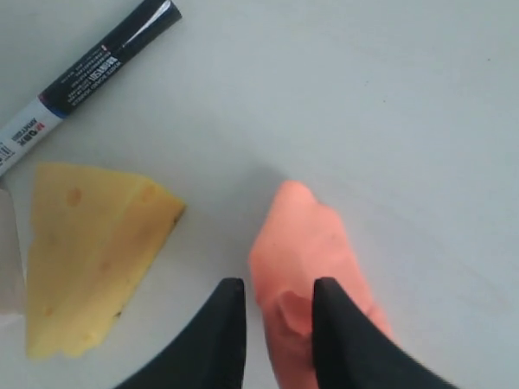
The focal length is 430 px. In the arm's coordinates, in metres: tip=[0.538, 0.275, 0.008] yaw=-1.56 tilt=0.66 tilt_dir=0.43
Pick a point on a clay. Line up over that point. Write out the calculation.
Clay: at (304, 243)
Spot straight below the gripper: (292, 308)
Offset right in the picture ≈ 0.002 m
Offset up in the picture ≈ 0.022 m
Picture right, in the arm's axes = (cos(yaw), sin(yaw)) = (cos(-1.56), sin(-1.56)) = (0.011, -1.000)
Picture up, in the arm's axes = (-sin(yaw), cos(yaw)) = (1.000, 0.011)
Move = offset right × picture right + offset up × picture up = 0.002 × (0.011, -1.000) + 0.022 × (1.000, 0.011) = (0.022, -0.002) m
New position = tip + move = (0.538, 0.275) + (0.022, -0.002) = (0.560, 0.273) m
Distance to move = √(0.022² + (-0.002)²) = 0.022 m
Lined up already (within 0.02 m)? 0.022 ≥ 0.02, so no
